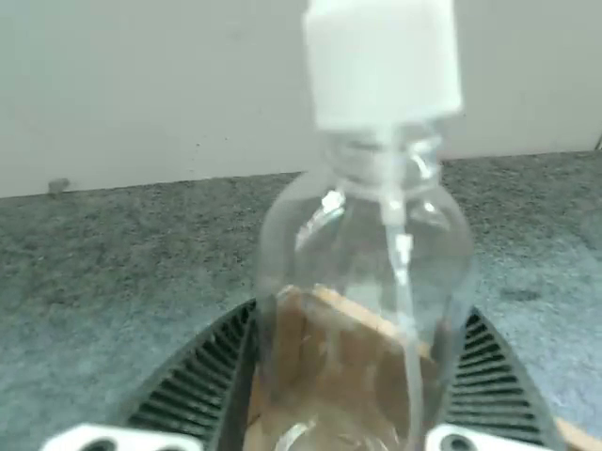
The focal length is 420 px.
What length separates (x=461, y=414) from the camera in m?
0.085

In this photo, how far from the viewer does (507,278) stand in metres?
0.204

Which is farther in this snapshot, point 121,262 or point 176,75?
point 176,75

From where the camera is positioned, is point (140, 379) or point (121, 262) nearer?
point (140, 379)

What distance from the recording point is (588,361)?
0.546ft

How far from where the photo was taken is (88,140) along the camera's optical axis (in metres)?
0.240

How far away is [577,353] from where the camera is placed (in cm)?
16.9

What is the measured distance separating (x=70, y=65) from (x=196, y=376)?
196mm

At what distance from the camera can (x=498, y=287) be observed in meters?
0.199

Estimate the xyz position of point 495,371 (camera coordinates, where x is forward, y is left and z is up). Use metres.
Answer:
(0.095, -0.041, -0.032)

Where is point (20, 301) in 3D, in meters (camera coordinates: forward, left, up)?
(0.182, 0.125, -0.032)

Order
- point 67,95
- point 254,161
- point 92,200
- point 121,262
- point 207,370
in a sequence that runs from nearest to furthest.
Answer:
1. point 207,370
2. point 121,262
3. point 67,95
4. point 92,200
5. point 254,161

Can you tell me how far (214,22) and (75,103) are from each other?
8.6cm

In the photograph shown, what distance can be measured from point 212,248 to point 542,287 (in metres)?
0.160

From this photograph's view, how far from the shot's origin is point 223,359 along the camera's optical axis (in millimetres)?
100

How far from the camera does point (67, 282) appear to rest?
192mm

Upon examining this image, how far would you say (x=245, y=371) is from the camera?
0.103 m

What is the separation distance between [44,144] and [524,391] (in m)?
0.255

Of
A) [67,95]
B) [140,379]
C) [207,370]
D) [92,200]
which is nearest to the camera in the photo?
[207,370]

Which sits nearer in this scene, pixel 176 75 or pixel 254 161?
pixel 176 75

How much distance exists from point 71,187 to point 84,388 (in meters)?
0.145

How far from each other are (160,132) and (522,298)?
8.30 inches

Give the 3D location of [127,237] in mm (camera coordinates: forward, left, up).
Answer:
(219, 95, -6)
